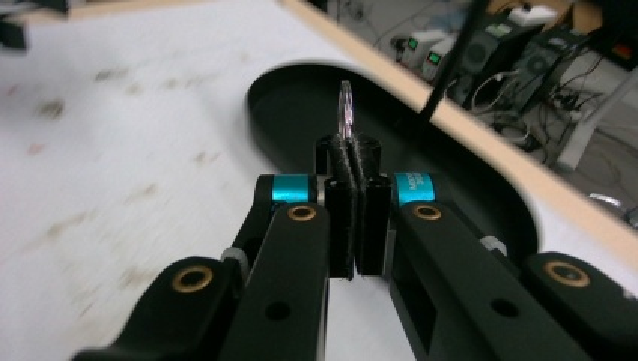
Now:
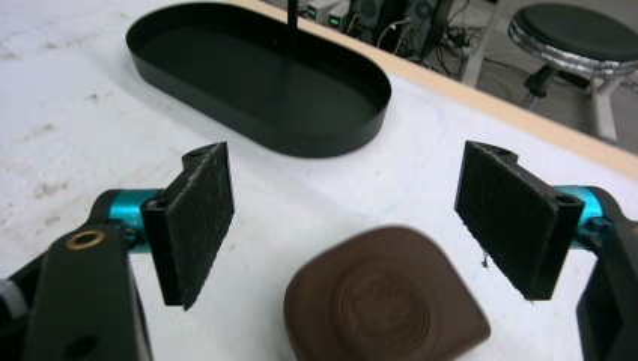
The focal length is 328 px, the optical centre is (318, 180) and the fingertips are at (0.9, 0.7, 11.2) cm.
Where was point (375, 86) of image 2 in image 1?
[509, 213]
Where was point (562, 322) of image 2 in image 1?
out of view
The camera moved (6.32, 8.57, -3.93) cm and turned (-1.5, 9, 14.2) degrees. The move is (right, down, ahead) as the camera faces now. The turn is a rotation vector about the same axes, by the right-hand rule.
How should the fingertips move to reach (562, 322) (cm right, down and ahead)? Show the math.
Same point in image 1: out of view, so can't triangulate
Estimated depth ≈ 20.7 cm
Right of the camera ≈ 15.5 cm
Down from the camera ≈ 9.1 cm
Offset = (right, down, depth) - fingertips = (15.5, 9.1, 20.7) - (0.9, 0.7, 11.2) = (14.6, 8.4, 9.5) cm
Would closing now pinch that exact spot? no
